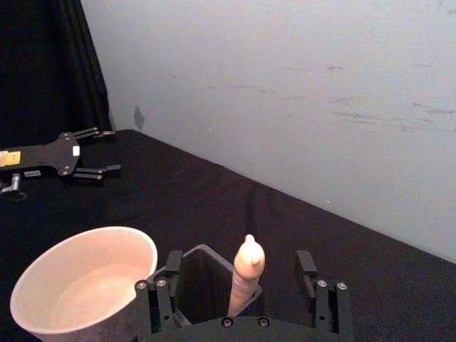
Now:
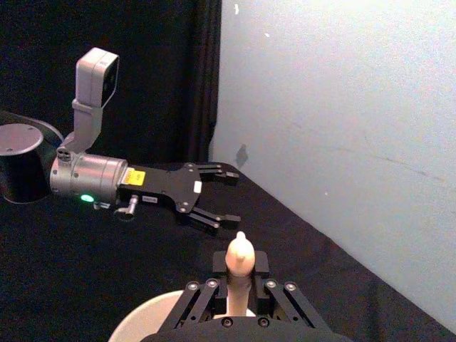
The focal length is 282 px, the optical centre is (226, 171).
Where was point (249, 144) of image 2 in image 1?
[141, 104]
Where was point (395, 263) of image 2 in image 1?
[266, 168]
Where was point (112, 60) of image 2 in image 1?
out of view
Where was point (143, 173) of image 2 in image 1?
[18, 152]
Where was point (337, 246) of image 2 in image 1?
[227, 170]
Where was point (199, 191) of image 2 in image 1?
[78, 154]
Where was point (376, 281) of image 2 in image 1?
[256, 187]
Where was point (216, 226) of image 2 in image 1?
[100, 177]
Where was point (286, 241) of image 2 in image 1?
[184, 179]
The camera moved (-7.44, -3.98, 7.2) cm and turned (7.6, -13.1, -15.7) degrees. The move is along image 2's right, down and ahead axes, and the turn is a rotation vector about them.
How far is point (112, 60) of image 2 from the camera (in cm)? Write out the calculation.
Match in image 1: out of view, so can't triangulate
Depth: about 25.1 cm
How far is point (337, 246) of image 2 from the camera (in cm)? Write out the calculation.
Match in image 1: (227, 170)
Lens distortion: small
Corrected for the turn = (227, 170) rotated by (-7.6, 13.1, 15.7) degrees = (287, 217)
Disparity in x = 287 - 337 = -50 px
Pixels from centre = 287 - 226 = 61 px
Depth = (focal length * move right - pixels from centre * move ahead) / disparity = (282 * (-7.44) - 61 * 7.2) / (-50) = (-2098.08 - 439.2) / (-50) = -2537.28 / (-50) = 50.7 cm
